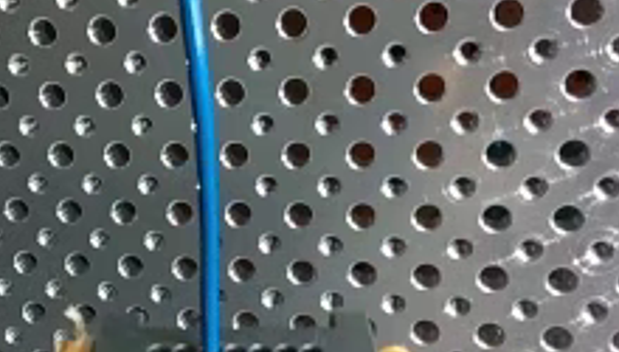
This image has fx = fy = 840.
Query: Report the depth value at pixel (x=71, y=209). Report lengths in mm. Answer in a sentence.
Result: The depth of pixel (x=71, y=209) is 291 mm.
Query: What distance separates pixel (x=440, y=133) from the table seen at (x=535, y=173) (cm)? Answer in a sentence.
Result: The 3D distance between pixel (x=440, y=133) and the table seen at (x=535, y=173) comes to 3.0 cm.
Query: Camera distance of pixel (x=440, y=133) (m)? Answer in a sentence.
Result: Relative to the camera, pixel (x=440, y=133) sits at a depth of 0.261 m.
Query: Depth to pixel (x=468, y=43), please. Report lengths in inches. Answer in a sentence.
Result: Pixel (x=468, y=43) has a depth from the camera of 10.1 in.
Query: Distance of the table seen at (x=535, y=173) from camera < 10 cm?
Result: no
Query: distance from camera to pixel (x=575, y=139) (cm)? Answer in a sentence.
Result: Seen from the camera, pixel (x=575, y=139) lies at a depth of 25.7 cm.
